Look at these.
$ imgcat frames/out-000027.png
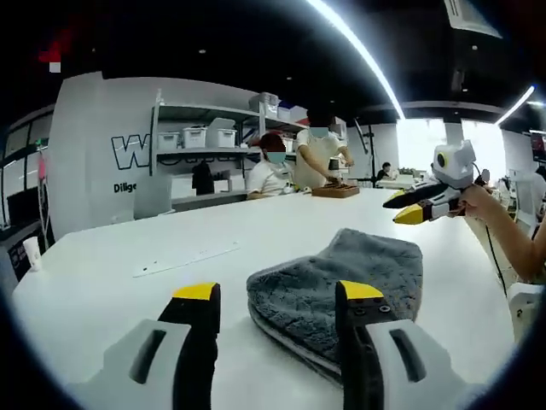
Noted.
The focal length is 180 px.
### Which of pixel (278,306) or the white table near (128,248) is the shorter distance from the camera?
pixel (278,306)

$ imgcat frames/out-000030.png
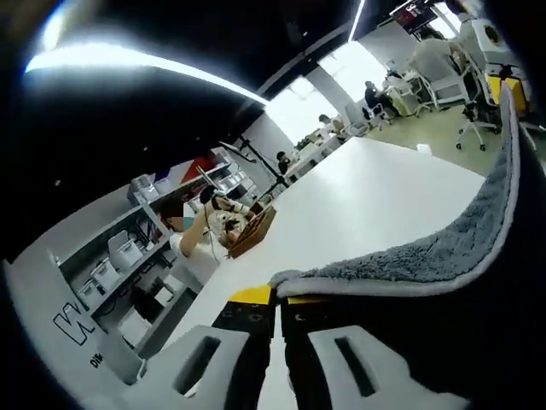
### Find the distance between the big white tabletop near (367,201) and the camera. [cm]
44.0

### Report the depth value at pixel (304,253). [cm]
48.6

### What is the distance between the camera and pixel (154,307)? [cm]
151.7

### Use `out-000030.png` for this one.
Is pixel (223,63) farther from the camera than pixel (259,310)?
yes

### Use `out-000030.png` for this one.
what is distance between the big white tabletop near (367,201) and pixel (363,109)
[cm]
507.6

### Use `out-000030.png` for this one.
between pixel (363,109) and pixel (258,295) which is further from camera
pixel (363,109)

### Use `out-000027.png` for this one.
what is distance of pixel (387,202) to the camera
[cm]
28.6

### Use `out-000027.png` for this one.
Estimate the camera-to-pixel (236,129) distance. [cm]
280.2

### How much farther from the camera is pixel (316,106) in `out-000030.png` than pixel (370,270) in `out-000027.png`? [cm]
469.8

